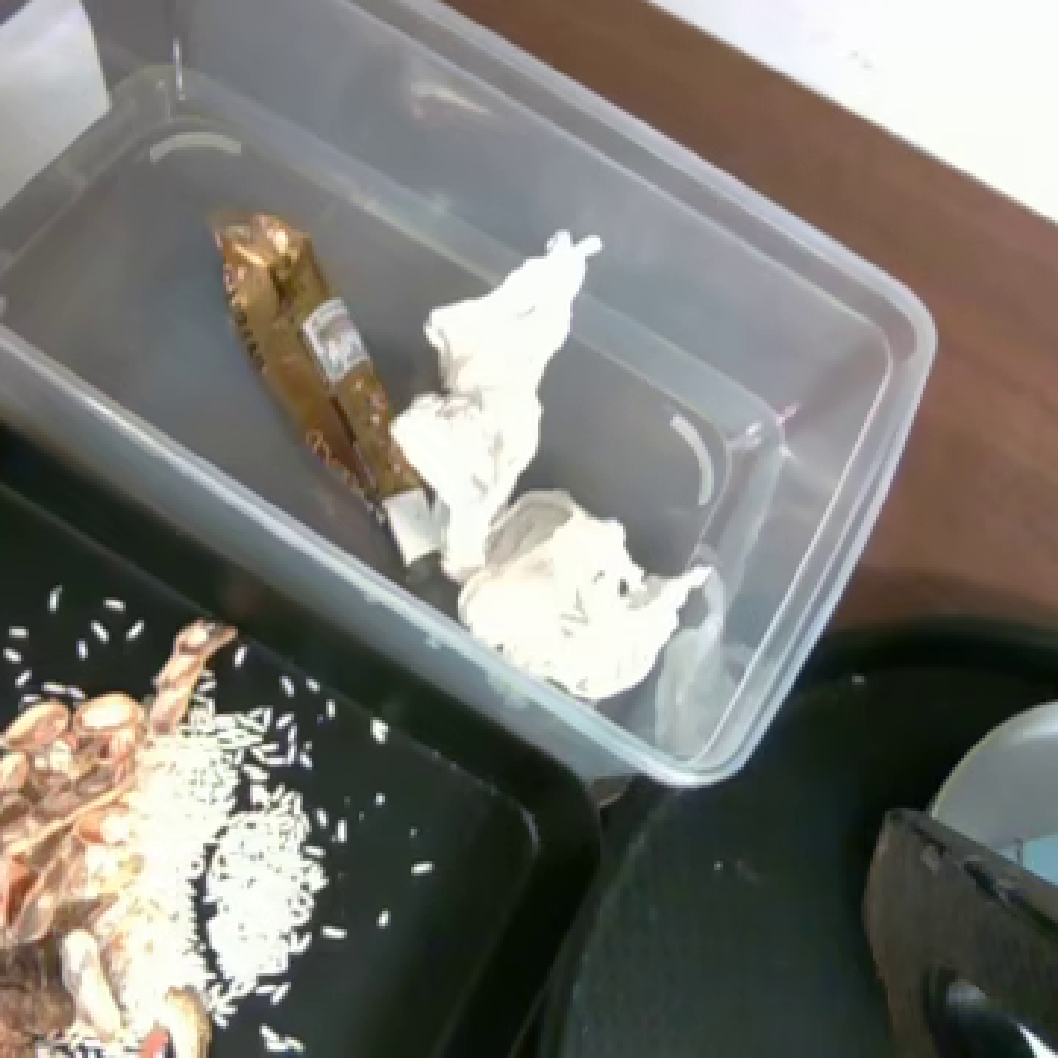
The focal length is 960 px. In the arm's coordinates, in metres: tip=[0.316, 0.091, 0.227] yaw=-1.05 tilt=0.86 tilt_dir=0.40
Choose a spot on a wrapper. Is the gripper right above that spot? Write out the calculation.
Wrapper: at (301, 336)
Where the gripper would land: (303, 905)
Gap right in the image ~ -0.012 m
Gap up in the image ~ 0.200 m
Image right, in the arm's axes = (cos(yaw), sin(yaw)) = (cos(-1.05), sin(-1.05)) = (0.498, -0.867)
Image up, in the arm's axes = (-sin(yaw), cos(yaw)) = (0.867, 0.498)
Move = gap right * image right + gap up * image up = -0.012 * (0.498, -0.867) + 0.200 * (0.867, 0.498) = (0.167, 0.110) m
Target = tip + move = (0.316, 0.091) + (0.167, 0.110) = (0.483, 0.201) m
Length of the move = sqrt(0.167**2 + 0.110**2) = 0.200 m
Lined up (within 0.02 m)? 0.200 >= 0.02, so no
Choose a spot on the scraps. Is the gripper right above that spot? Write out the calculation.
Scraps: at (133, 824)
Where the gripper would land: (303, 905)
Gap right in the image ~ -0.056 m
Gap up in the image ~ 0.024 m
Image right, in the arm's axes = (cos(yaw), sin(yaw)) = (cos(-1.05), sin(-1.05)) = (0.498, -0.867)
Image up, in the arm's axes = (-sin(yaw), cos(yaw)) = (0.867, 0.498)
Move = gap right * image right + gap up * image up = -0.056 * (0.498, -0.867) + 0.024 * (0.867, 0.498) = (-0.007, 0.061) m
Target = tip + move = (0.316, 0.091) + (-0.007, 0.061) = (0.309, 0.152) m
Length of the move = sqrt((-0.007)**2 + 0.061**2) = 0.061 m
Lined up (within 0.02 m)? 0.061 >= 0.02, so no
